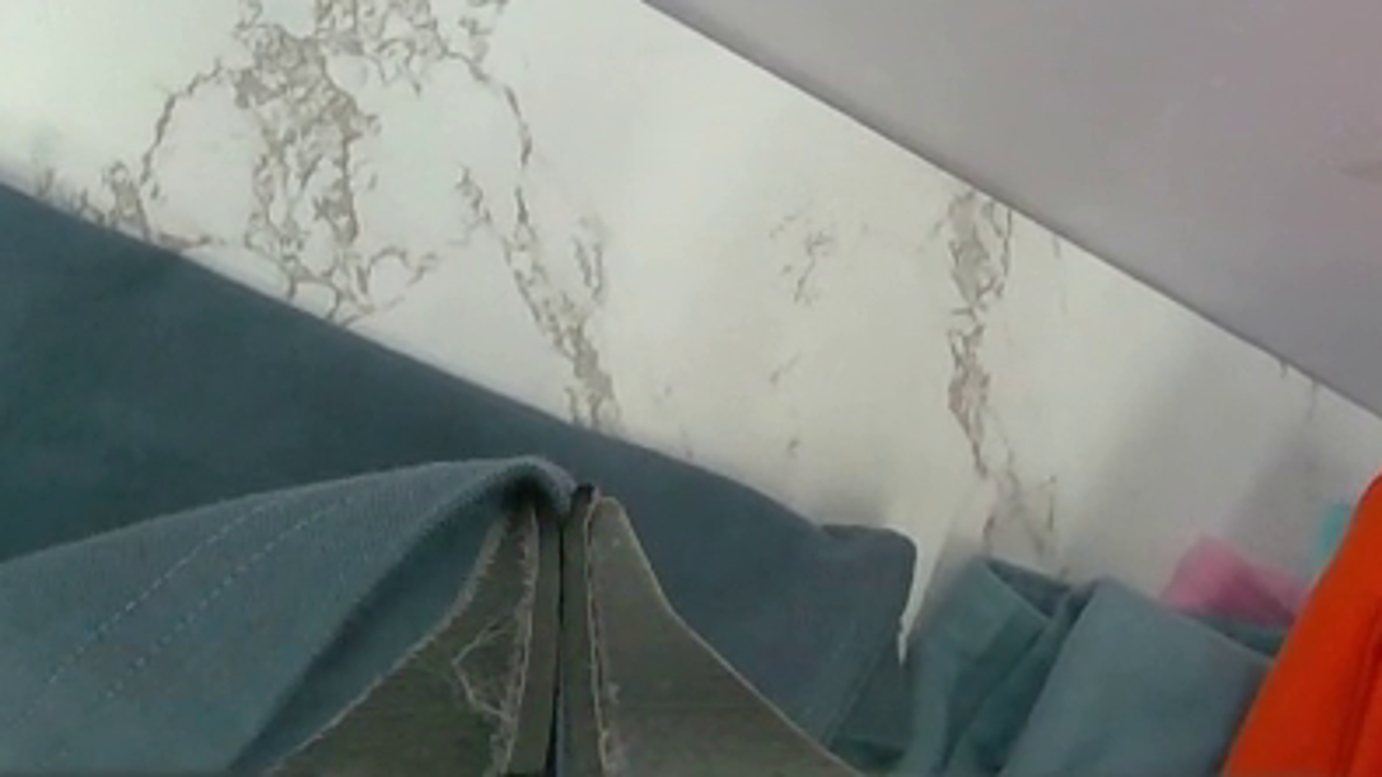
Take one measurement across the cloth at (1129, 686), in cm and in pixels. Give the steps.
Physical size ≈ 6.8 cm
Opposite edges: (910, 665), (1252, 698)
Size in the image = √((1252 - 910)² + (698 - 665)²) = 344 px
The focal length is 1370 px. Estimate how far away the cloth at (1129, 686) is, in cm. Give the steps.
Distance from the camera = focal length · physical size / size in the image = 1370 · 6.8 / 344 = 27.1 cm
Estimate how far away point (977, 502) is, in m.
0.316
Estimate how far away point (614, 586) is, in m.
0.115
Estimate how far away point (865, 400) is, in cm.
31.1
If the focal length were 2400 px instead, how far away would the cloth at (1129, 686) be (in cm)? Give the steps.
Distance from the camera = focal length · physical size / size in the image = 2400 · 6.8 / 344 = 47.4 cm
